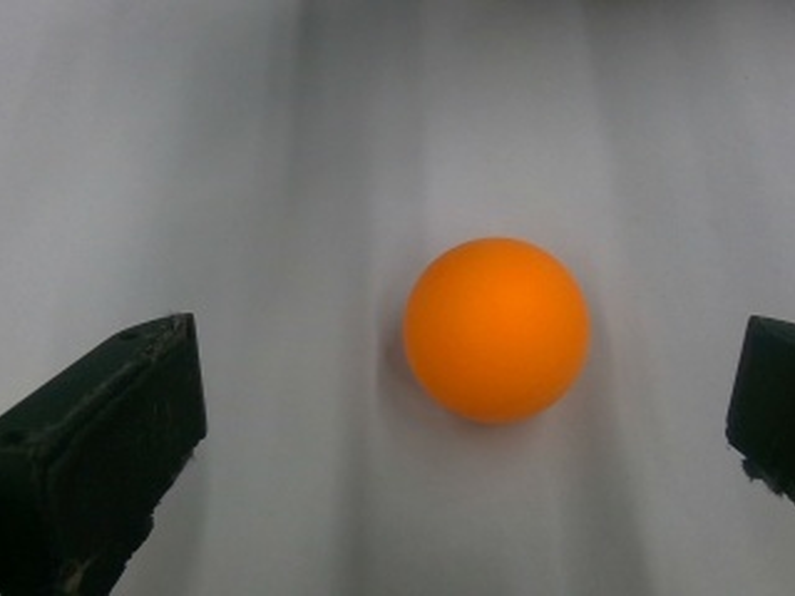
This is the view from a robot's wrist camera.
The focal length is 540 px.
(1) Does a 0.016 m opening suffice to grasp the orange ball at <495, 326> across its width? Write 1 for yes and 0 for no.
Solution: 0
